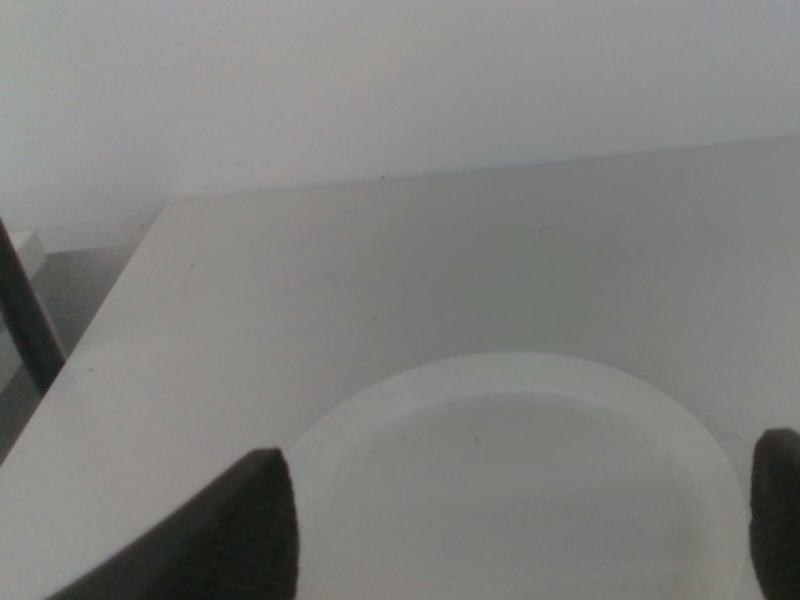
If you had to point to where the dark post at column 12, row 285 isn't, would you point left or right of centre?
Right.

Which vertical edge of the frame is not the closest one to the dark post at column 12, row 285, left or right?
Right.

